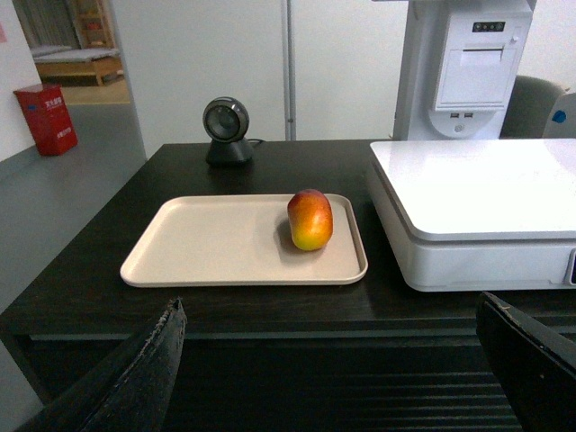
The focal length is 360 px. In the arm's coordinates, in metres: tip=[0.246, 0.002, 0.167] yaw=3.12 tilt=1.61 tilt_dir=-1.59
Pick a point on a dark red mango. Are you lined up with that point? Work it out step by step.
Dark red mango: at (310, 220)
Going straight down, the gripper lands: below the image
Gap right in the image ~ 0.009 m
Gap up in the image ~ 0.326 m
Image right, in the arm's axes = (cos(yaw), sin(yaw)) = (cos(3.12), sin(3.12)) = (-1.000, 0.022)
Image up, in the arm's axes = (-sin(yaw), cos(yaw)) = (-0.022, -1.000)
Move = gap right * image right + gap up * image up = 0.009 * (-1.000, 0.022) + 0.326 * (-0.022, -1.000) = (-0.016, -0.326) m
New position = tip + move = (0.246, 0.002) + (-0.016, -0.326) = (0.230, -0.324) m
Distance to move = sqrt((-0.016)**2 + (-0.326)**2) = 0.326 m
Lined up (within 0.02 m)? 0.326 >= 0.02, so no
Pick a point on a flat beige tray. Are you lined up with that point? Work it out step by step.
Flat beige tray: at (215, 243)
Going straight down, the gripper lands: below the image
Gap right in the image ~ -0.121 m
Gap up in the image ~ 0.350 m
Image right, in the arm's axes = (cos(yaw), sin(yaw)) = (cos(3.12), sin(3.12)) = (-1.000, 0.022)
Image up, in the arm's axes = (-sin(yaw), cos(yaw)) = (-0.022, -1.000)
Move = gap right * image right + gap up * image up = -0.121 * (-1.000, 0.022) + 0.350 * (-0.022, -1.000) = (0.113, -0.353) m
New position = tip + move = (0.246, 0.002) + (0.113, -0.353) = (0.359, -0.351) m
Distance to move = sqrt(0.113**2 + (-0.353)**2) = 0.371 m
Lined up (within 0.02 m)? 0.371 >= 0.02, so no
